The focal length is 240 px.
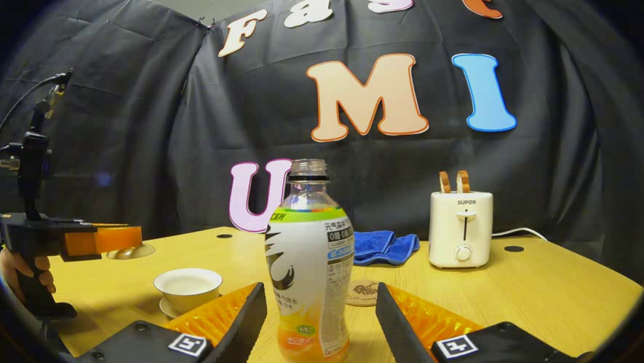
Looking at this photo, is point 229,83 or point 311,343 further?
point 229,83

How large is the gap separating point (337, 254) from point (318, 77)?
34.29 inches

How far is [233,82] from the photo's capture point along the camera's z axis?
102.6 cm

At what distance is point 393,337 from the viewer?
3.78 inches

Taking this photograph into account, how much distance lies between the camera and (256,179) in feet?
3.13

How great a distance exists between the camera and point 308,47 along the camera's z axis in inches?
34.48

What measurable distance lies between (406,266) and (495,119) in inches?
24.31

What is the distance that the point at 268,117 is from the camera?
0.94m

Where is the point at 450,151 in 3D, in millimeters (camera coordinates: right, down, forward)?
(416, -111, 672)

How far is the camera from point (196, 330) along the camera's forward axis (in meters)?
0.08

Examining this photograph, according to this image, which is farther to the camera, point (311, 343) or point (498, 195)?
point (498, 195)

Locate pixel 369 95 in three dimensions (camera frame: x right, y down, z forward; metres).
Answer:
(0.167, -0.350, 0.769)

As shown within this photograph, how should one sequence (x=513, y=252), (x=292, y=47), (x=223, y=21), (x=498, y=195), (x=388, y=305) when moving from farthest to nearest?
(x=223, y=21) → (x=292, y=47) → (x=498, y=195) → (x=513, y=252) → (x=388, y=305)

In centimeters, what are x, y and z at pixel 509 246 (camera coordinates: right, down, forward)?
(53.2, 20.7, 48.1)

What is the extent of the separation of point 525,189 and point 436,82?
52.6cm

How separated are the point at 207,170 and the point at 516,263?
1226 millimetres

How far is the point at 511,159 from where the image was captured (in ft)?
1.91

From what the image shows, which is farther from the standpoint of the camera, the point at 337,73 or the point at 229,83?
the point at 229,83

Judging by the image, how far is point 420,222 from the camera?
2.302ft

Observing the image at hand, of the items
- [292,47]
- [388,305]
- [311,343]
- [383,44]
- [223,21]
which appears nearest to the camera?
[388,305]

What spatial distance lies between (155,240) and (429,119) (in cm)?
103.7

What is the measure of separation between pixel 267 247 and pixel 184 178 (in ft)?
3.44

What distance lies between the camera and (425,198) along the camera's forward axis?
69.9 centimetres
